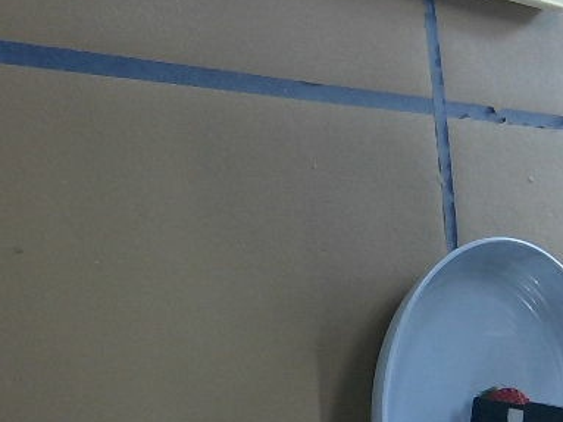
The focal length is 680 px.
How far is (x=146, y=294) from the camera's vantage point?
0.296m

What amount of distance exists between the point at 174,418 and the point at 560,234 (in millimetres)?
304

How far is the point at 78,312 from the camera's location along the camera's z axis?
0.909 ft

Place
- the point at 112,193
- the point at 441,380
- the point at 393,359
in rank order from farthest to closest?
the point at 441,380 → the point at 393,359 → the point at 112,193

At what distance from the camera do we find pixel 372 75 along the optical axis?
39.7cm

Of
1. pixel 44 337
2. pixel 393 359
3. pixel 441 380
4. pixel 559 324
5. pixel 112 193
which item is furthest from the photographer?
pixel 559 324

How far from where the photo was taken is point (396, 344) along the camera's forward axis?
34.1 cm

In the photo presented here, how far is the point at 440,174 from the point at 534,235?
89 mm

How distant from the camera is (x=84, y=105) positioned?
29.4cm

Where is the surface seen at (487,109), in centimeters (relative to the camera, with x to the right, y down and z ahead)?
(12.8, -6.3, 45.0)

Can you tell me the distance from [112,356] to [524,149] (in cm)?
31.0

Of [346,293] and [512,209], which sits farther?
[512,209]

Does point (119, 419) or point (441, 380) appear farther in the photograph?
point (441, 380)

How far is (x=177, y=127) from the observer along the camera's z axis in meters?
0.319

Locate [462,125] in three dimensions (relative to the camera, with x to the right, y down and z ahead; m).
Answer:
(0.109, -0.051, 0.435)

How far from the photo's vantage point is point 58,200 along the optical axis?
0.280 metres

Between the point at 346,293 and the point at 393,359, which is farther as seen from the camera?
the point at 346,293

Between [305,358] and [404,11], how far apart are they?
0.705 ft

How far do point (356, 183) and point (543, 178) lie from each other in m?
0.162

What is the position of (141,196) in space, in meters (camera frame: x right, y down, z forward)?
(-0.062, -0.007, 0.303)

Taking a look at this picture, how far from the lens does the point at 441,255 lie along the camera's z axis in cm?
40.7

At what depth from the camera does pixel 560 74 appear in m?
0.502

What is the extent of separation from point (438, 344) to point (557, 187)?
16.1 centimetres
